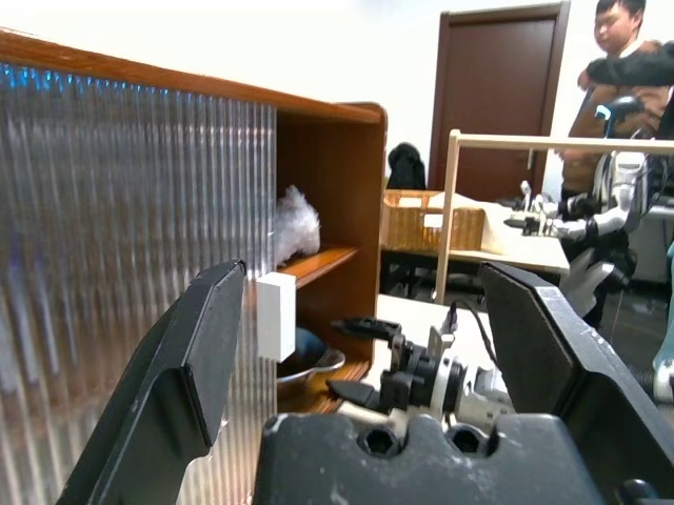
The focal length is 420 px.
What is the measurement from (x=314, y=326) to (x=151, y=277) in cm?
35.1

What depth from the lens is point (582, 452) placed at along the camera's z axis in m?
0.073

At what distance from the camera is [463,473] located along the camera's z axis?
0.055 m

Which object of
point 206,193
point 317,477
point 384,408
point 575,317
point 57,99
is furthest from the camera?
point 384,408

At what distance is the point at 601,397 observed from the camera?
6.9 centimetres

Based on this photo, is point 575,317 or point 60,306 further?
point 60,306

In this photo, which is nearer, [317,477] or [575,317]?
[317,477]

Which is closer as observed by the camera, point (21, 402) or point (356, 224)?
point (21, 402)

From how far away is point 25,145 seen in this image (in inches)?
6.26

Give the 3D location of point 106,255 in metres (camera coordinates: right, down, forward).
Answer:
(-0.109, 0.000, 0.194)

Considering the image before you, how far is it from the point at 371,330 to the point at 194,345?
0.380m

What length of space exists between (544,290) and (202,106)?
21.1 centimetres

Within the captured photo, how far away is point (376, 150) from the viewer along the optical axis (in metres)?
0.468

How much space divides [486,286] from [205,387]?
0.076m

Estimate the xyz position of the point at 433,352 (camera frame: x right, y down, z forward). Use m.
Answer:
(0.097, 0.100, 0.419)

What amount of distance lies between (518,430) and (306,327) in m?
0.504

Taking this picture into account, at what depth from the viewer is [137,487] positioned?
0.065m

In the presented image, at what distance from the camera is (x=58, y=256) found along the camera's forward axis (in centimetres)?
17.4

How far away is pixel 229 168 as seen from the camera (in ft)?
0.853

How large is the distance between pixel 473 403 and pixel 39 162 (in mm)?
365

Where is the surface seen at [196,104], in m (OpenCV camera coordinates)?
(-0.079, -0.084, 0.230)

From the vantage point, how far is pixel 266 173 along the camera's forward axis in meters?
0.292

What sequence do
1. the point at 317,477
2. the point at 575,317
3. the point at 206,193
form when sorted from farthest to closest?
1. the point at 206,193
2. the point at 575,317
3. the point at 317,477
